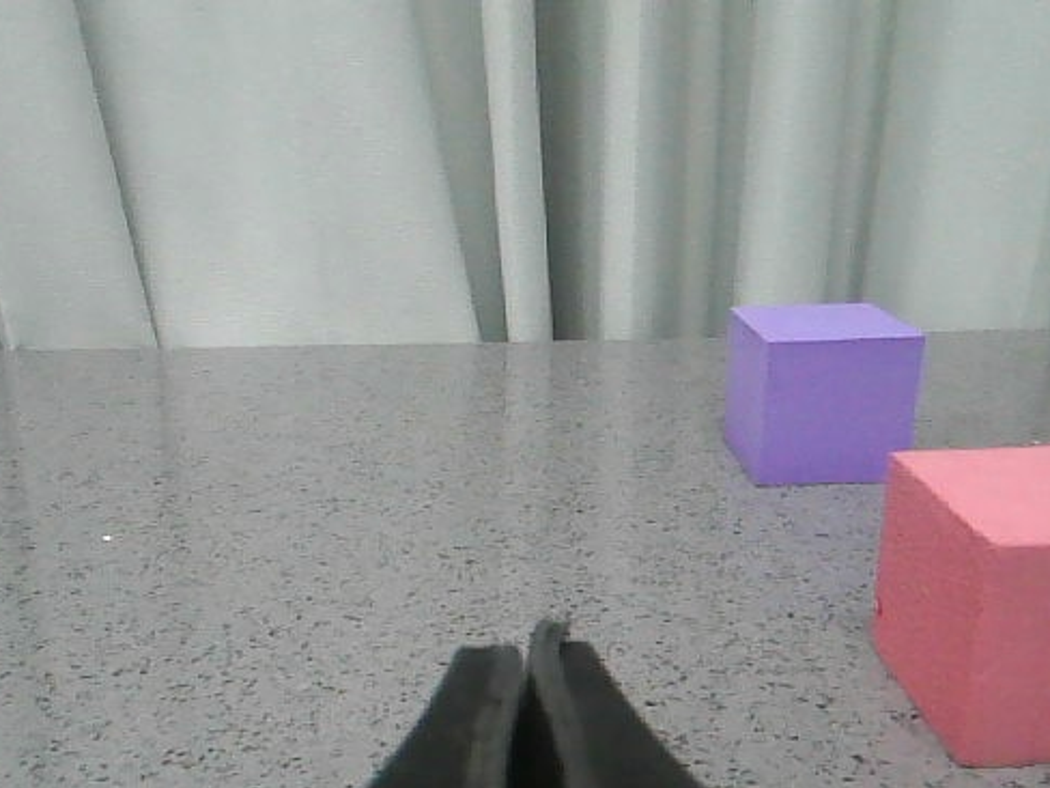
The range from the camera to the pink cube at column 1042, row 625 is 23.7 centimetres.
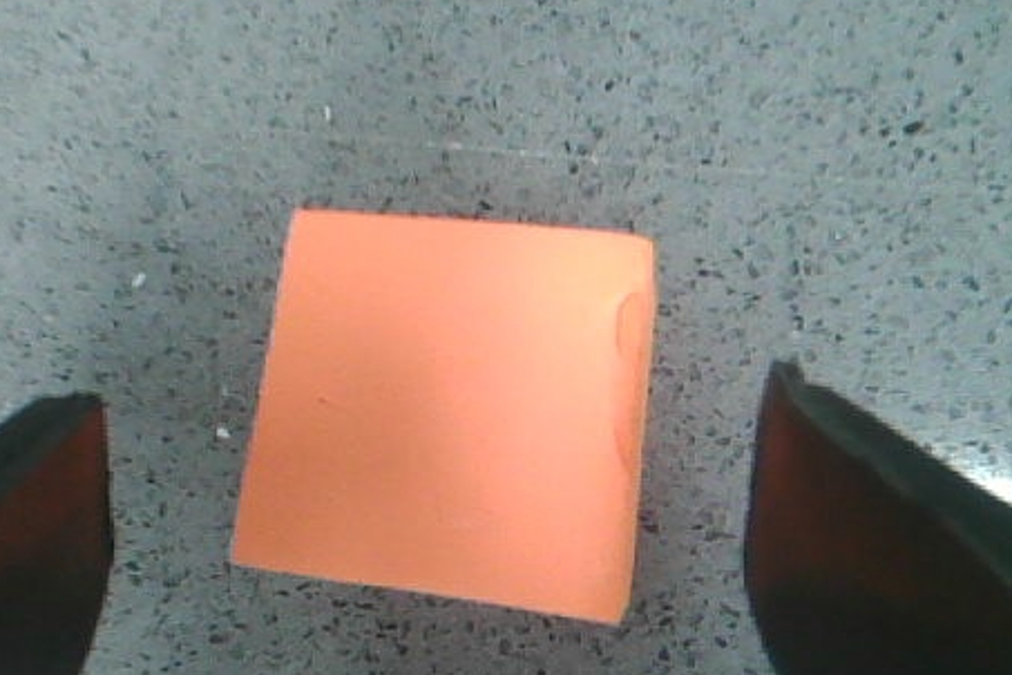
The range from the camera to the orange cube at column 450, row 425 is 17.3 centimetres.
